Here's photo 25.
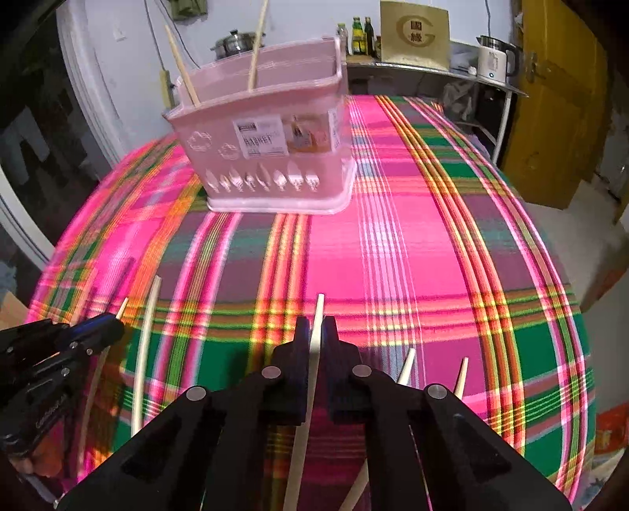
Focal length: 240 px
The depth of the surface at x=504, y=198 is 183 mm.
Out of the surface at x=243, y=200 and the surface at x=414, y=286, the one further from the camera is the surface at x=243, y=200.
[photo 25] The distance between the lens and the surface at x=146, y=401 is 120 mm.
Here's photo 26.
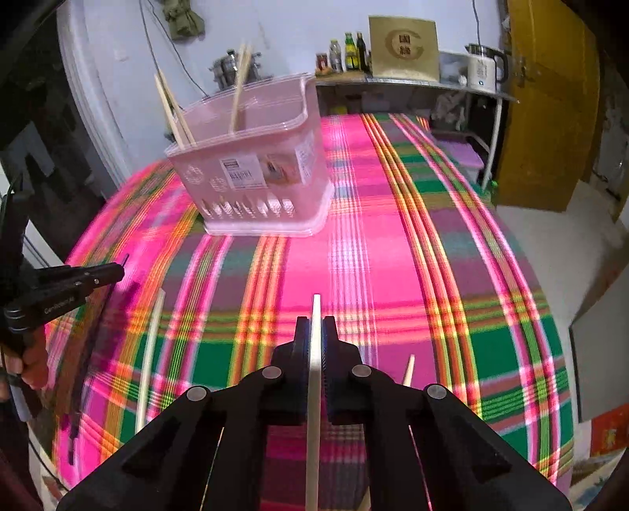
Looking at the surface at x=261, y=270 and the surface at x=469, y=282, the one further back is the surface at x=261, y=270.
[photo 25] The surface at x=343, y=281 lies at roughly 159 mm from the camera.
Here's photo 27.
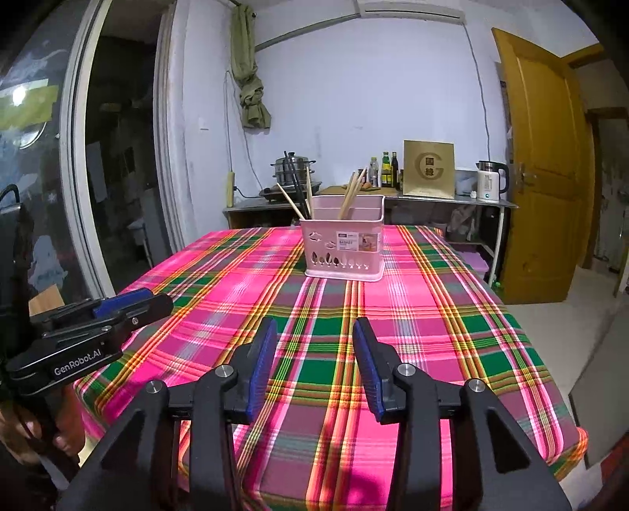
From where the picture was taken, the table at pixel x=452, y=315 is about 300 mm away.
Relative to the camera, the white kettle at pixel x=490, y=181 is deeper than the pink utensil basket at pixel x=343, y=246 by 596 mm.
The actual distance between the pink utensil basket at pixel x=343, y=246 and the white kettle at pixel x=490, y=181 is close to 1179 mm.
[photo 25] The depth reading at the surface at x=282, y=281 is 165 mm.
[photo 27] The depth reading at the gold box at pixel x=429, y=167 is 1112 mm.
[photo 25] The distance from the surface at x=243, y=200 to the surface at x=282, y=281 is 98 mm.
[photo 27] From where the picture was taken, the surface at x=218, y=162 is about 1379 mm away.
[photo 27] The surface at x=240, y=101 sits 1482 mm from the camera.
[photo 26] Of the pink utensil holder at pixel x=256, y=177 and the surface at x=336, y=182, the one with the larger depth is the surface at x=336, y=182.
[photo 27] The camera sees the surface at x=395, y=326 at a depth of 300 mm.
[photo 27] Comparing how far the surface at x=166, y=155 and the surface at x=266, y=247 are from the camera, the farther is the surface at x=166, y=155.
